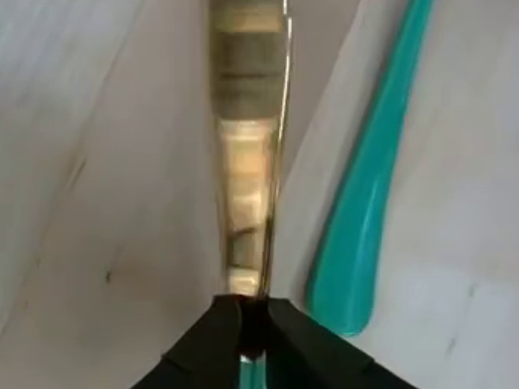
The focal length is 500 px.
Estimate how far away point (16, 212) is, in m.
0.099
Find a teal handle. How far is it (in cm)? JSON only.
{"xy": [345, 264], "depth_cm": 12.6}
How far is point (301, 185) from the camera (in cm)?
12.1
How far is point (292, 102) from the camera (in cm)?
11.7
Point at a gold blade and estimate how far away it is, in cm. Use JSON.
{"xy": [251, 19], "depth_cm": 10.7}
